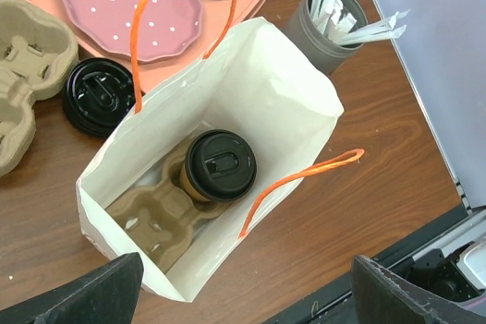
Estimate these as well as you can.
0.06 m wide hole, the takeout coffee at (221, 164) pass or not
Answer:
No
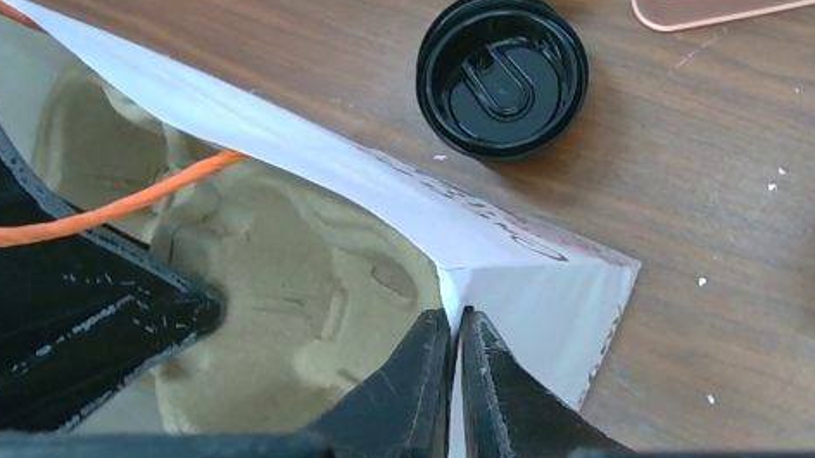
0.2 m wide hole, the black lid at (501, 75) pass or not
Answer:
Yes
